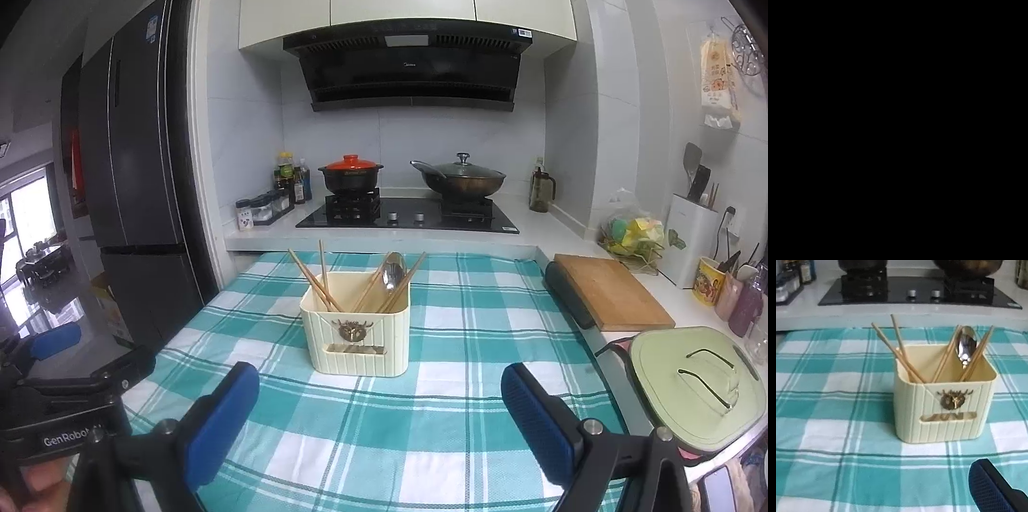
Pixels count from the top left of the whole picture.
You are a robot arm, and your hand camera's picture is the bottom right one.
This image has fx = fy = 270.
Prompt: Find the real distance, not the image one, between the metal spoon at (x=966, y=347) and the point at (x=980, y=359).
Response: 3.3 centimetres.

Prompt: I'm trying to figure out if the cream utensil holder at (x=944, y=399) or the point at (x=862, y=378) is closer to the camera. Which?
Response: The cream utensil holder at (x=944, y=399).

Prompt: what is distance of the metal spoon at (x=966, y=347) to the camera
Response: 47.9 centimetres.

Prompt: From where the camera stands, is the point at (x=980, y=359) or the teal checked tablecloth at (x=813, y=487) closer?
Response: The teal checked tablecloth at (x=813, y=487).

